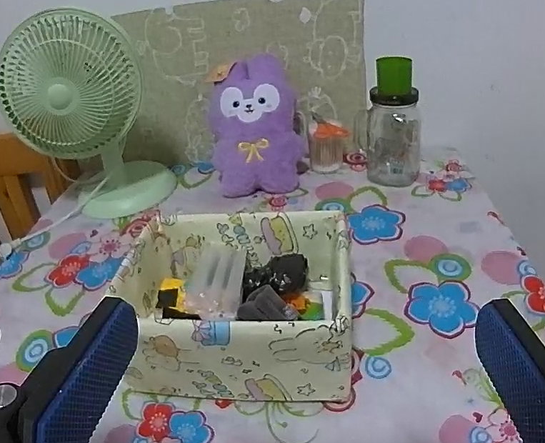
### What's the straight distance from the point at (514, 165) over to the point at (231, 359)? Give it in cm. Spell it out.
Sixty-nine centimetres

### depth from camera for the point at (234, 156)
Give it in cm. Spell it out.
Sixty-four centimetres

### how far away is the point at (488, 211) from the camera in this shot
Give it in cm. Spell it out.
Fifty-five centimetres

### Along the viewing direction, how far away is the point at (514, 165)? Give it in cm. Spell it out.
Seventy-five centimetres

